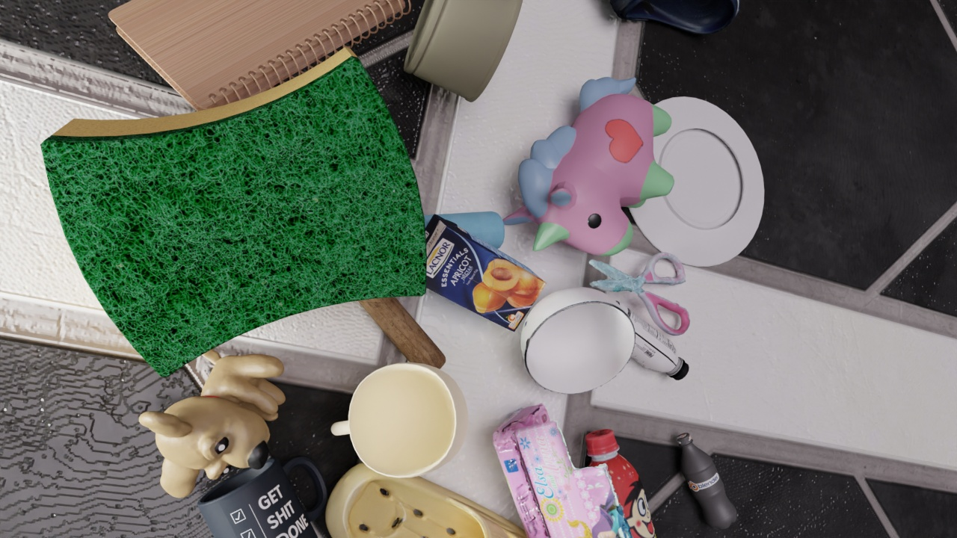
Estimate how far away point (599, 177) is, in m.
0.661
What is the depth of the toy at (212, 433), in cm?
57.0
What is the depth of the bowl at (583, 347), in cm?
69.6
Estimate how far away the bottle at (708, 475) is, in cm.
76.1
